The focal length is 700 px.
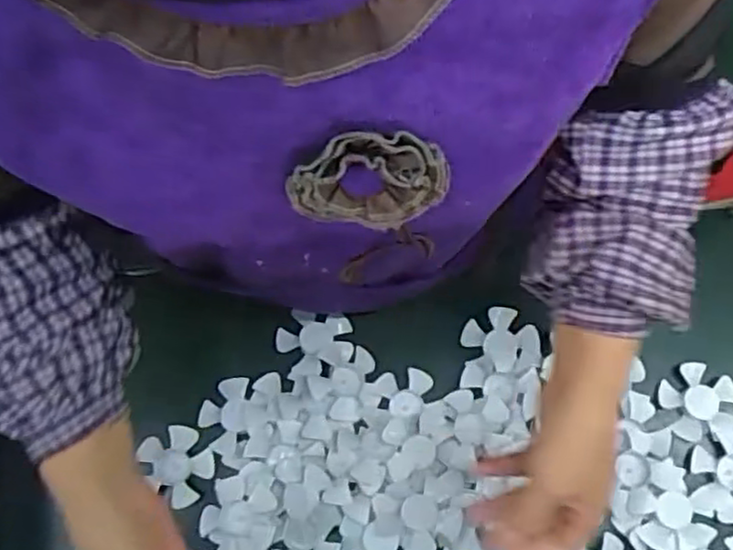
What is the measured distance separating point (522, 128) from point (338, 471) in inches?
15.88

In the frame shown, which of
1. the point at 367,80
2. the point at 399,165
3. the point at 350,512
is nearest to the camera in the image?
the point at 367,80

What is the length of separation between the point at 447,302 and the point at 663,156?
313 mm

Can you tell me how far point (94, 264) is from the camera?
0.478 m

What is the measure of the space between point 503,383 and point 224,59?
47.5cm

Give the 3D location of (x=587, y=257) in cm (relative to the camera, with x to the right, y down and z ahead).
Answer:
(13.7, -1.1, 42.8)

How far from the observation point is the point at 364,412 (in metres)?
0.658

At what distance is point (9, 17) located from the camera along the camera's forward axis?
0.263 meters

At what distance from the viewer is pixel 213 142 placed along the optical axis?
0.317 metres

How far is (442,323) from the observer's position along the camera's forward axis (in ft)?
2.273

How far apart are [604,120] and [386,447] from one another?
1.167 feet

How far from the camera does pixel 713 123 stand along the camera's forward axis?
1.339 feet

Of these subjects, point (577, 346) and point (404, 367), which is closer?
point (577, 346)

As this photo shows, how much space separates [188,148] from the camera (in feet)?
1.056

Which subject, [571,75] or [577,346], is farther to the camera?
[577,346]

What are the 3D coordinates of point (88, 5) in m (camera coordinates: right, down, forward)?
(-0.098, -0.095, 0.249)

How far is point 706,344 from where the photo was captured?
26.93 inches

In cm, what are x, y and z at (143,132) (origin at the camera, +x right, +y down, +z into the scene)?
(-10.0, -6.4, 31.6)

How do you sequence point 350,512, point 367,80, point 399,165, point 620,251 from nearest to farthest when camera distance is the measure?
point 367,80 < point 399,165 < point 620,251 < point 350,512

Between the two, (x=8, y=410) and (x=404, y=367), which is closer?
(x=8, y=410)

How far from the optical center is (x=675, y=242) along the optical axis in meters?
0.429

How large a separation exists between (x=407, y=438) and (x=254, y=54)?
452 mm

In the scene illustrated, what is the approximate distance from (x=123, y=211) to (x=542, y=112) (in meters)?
0.217
